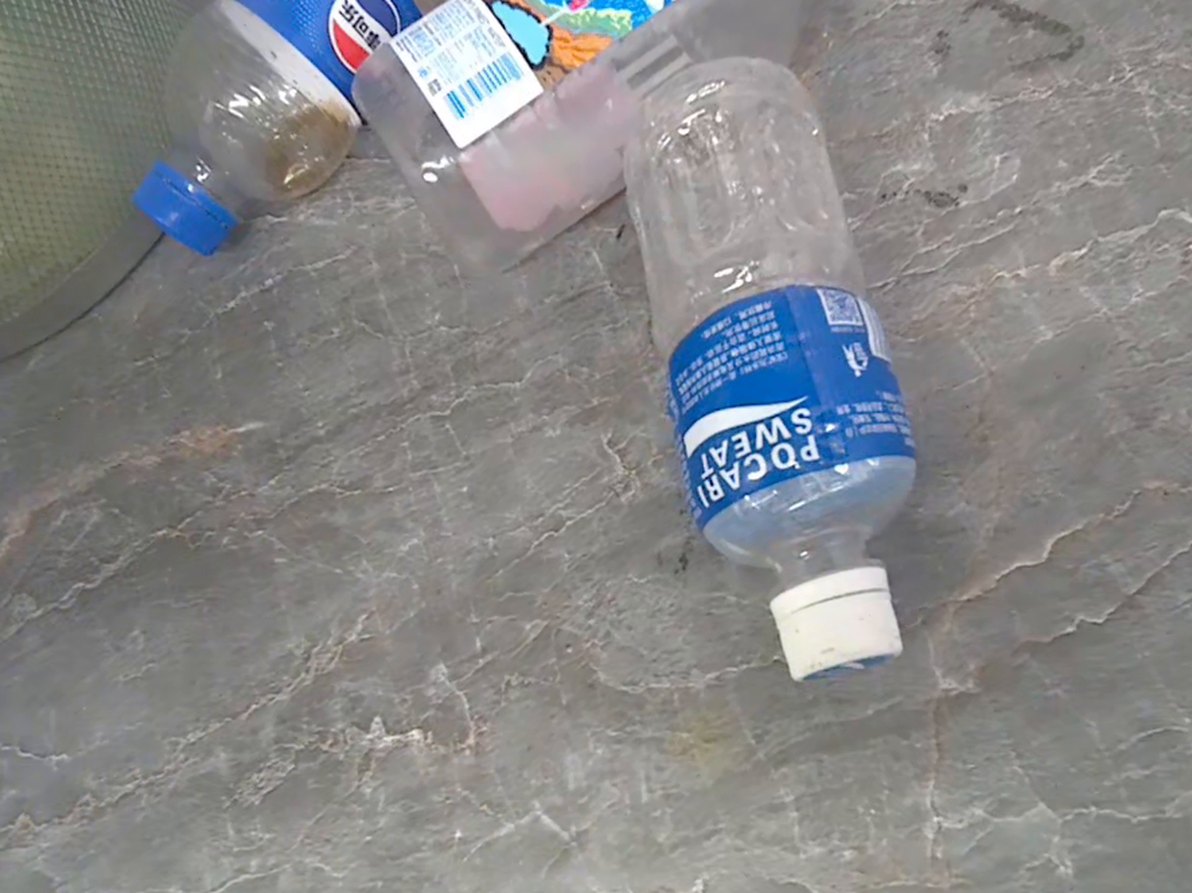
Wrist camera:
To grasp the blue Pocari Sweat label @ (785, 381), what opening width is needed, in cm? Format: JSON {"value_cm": 5.8}
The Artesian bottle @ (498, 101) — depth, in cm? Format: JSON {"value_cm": 26.2}
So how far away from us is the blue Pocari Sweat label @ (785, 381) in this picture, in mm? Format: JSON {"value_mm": 227}
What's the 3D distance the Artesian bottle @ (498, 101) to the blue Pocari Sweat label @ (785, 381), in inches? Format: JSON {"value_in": 4.6}
